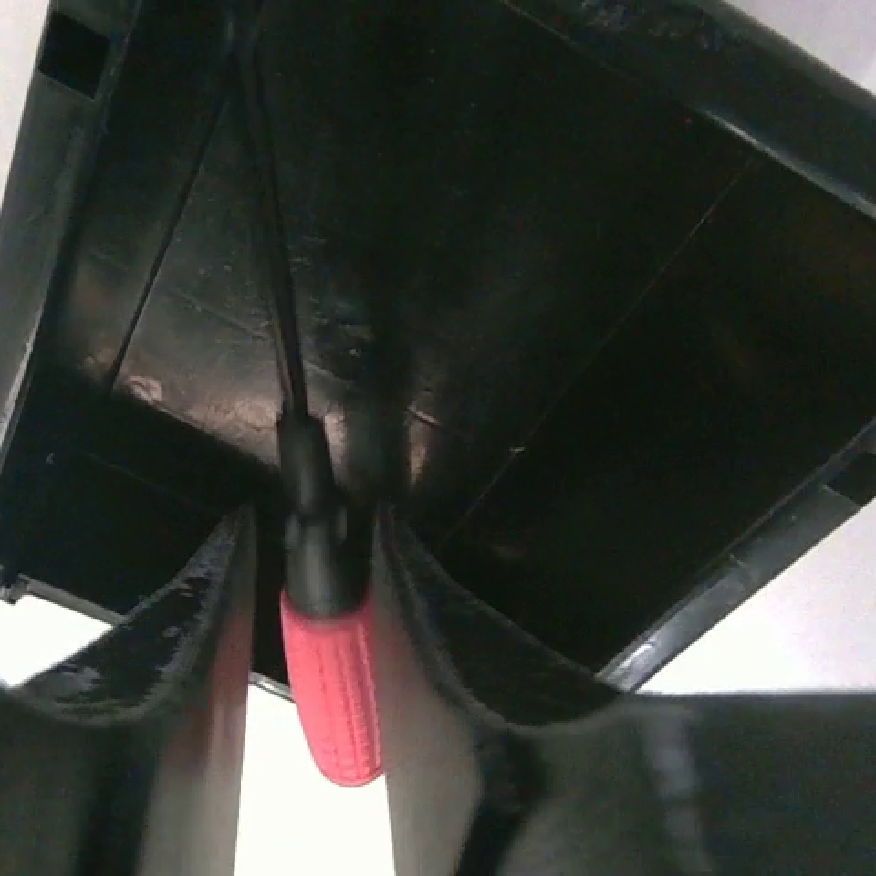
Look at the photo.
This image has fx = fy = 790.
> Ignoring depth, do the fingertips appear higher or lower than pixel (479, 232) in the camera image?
lower
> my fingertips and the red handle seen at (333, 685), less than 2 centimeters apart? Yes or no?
no
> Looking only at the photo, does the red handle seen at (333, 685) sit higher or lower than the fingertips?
lower
